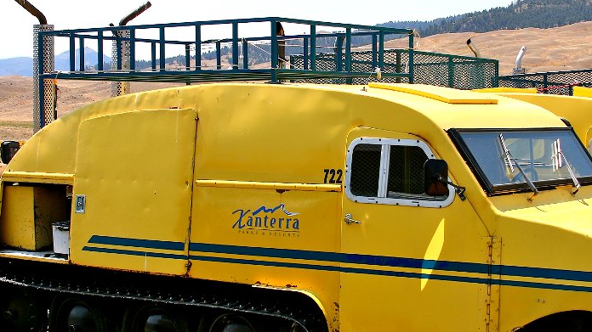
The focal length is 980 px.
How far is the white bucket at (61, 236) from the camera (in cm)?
1051.6
